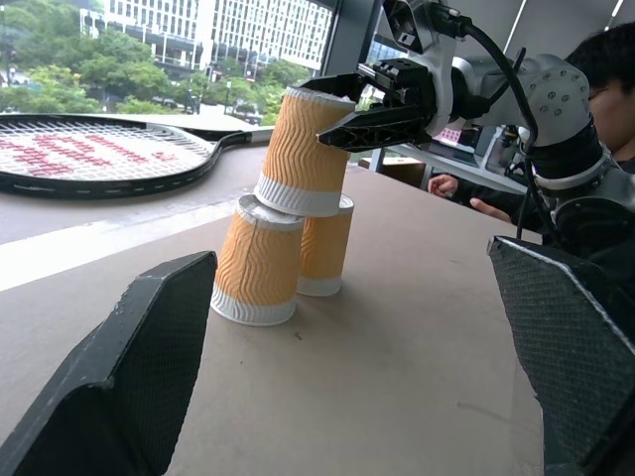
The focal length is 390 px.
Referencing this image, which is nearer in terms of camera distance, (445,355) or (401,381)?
(401,381)

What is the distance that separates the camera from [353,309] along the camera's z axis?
34.7 centimetres

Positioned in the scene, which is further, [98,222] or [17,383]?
[98,222]

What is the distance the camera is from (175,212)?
1.382 ft

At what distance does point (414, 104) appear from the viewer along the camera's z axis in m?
0.294

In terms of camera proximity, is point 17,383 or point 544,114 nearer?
point 17,383

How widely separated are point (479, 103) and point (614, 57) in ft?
2.420

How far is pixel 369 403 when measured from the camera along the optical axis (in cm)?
25.2

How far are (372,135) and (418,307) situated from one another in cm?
18.2

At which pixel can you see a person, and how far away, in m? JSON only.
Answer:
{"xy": [595, 59], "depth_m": 0.828}

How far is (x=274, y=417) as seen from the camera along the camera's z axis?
0.221 m

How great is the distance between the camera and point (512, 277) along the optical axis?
0.090 meters

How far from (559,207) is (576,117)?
0.094m

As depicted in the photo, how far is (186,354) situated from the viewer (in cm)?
8.0

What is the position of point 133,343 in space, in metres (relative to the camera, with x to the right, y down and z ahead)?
(-0.029, 0.017, 0.062)

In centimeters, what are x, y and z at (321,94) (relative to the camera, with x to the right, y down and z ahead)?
(0.3, -10.1, 27.6)

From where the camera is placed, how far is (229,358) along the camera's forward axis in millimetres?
253

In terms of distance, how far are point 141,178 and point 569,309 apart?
460 millimetres
